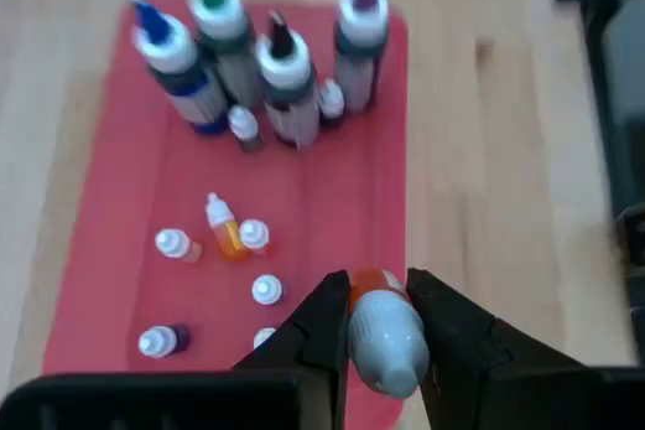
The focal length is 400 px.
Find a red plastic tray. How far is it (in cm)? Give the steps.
Position in the image: (323, 192)
Opposite edges: (84, 191), (403, 197)
Apparent size = sqrt((403 - 84)^2 + (197 - 191)^2) = 319 px
Actual size ≈ 24.3 cm
Depth = focal length * actual size / apparent size = 400 * 24.3 / 319 = 30.5 cm
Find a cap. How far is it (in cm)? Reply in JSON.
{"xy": [268, 289], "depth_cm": 26.4}
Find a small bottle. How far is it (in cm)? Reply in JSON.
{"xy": [389, 351], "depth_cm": 7.3}
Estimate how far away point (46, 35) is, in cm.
33.8
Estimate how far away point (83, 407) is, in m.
0.035
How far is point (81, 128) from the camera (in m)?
0.315
